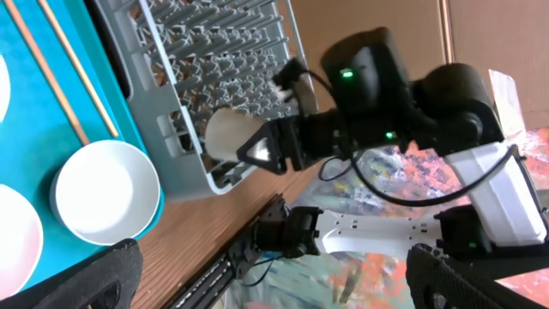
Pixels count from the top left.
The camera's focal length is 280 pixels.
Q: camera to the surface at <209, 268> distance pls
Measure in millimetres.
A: Depth: 470 mm.
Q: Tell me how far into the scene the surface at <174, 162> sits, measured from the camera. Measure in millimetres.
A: Roughly 392 mm.
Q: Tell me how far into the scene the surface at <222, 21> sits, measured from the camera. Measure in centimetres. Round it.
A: The camera is 54 cm from the surface at <222, 21>.
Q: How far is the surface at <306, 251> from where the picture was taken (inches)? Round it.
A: Around 19 in.
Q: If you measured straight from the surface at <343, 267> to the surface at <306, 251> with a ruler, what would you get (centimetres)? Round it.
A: Close to 86 cm.
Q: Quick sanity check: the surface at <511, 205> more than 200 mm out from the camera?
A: Yes.
